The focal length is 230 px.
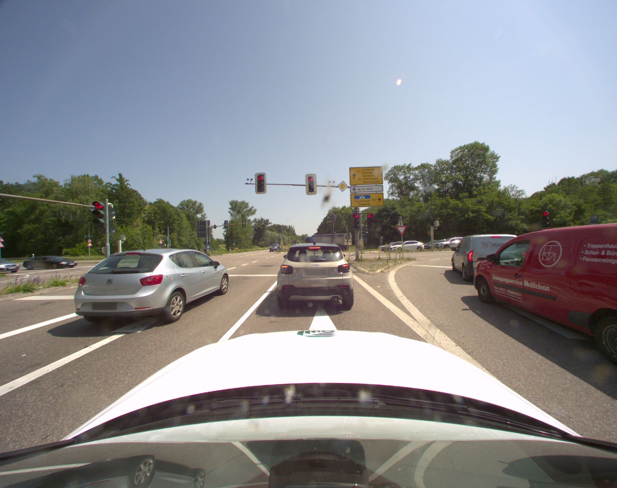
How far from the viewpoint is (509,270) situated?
4.75 metres

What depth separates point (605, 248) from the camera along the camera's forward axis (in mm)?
3021

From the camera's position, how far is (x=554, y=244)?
3.81m

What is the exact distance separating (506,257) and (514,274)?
0.86 meters

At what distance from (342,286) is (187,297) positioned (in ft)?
11.1

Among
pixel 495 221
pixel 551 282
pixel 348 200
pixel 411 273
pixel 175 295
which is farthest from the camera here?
pixel 495 221

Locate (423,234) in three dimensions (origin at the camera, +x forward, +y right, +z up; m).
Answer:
(50.18, 24.11, 1.78)

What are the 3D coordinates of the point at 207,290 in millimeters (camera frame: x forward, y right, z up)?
(5895, -2694, -1207)

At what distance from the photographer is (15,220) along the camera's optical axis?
61.7 metres

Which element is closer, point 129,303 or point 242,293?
point 129,303

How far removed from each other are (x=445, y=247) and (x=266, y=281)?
26636mm

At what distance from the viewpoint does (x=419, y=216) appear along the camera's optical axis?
51.2 meters

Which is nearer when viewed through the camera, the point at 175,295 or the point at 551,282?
the point at 551,282

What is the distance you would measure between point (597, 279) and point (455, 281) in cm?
618

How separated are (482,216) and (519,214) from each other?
37.3ft

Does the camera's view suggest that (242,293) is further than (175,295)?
Yes

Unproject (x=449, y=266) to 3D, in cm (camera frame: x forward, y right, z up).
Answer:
(1361, 806, -137)

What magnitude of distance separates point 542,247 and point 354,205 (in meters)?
13.1

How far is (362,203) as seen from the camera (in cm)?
1678

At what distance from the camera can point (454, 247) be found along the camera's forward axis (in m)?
11.0

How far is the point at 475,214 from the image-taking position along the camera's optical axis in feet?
144

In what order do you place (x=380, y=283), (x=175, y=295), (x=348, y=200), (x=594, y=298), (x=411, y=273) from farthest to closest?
(x=348, y=200) → (x=411, y=273) → (x=380, y=283) → (x=175, y=295) → (x=594, y=298)

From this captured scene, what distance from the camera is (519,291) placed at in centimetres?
453
